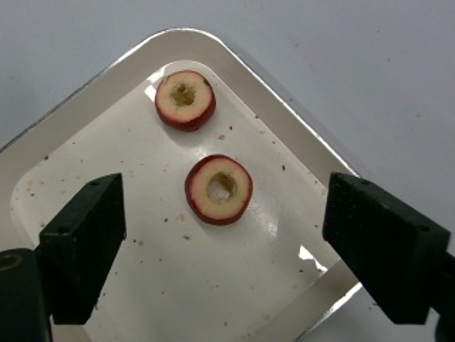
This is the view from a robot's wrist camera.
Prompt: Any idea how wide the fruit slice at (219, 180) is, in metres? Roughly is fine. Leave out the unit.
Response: 0.03

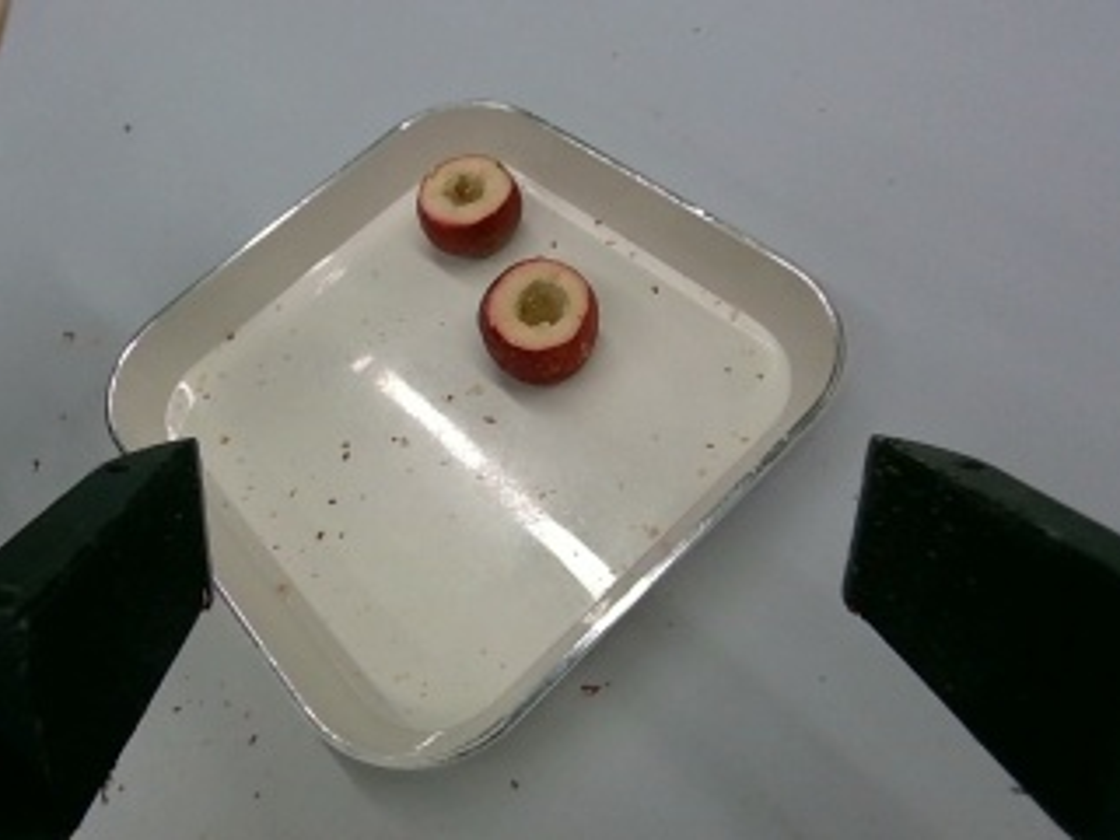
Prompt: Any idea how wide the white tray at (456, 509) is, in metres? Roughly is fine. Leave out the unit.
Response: 0.15

